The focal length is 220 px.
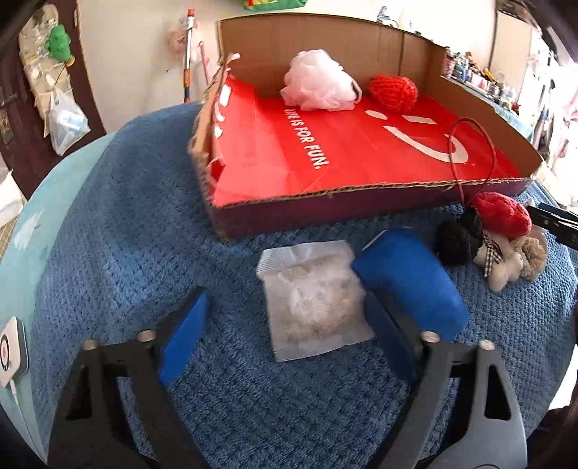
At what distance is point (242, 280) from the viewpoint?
0.379ft

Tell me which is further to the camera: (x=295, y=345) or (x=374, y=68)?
(x=374, y=68)

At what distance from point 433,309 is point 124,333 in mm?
167

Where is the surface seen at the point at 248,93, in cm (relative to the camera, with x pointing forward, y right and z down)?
(24.2, -4.9, -17.4)

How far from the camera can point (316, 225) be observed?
0.139 metres

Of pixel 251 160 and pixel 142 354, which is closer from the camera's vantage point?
pixel 142 354

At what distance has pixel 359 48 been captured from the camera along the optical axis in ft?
0.791

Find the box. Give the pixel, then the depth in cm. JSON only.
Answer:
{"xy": [361, 213], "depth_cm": 13.3}

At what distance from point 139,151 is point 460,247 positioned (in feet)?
1.050

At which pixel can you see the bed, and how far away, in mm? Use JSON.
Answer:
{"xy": [108, 253], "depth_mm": 121}

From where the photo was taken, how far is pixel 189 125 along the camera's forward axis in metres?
0.247

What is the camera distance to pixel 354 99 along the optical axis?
24.7cm

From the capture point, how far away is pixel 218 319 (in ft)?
0.336

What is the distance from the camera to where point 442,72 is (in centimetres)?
24.1

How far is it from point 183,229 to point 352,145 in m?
0.168

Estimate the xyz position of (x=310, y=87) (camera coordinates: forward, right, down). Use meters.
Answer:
(0.224, 0.028, -0.168)

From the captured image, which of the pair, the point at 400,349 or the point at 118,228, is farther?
the point at 118,228

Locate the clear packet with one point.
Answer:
(311, 303)

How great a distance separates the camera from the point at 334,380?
8.5cm
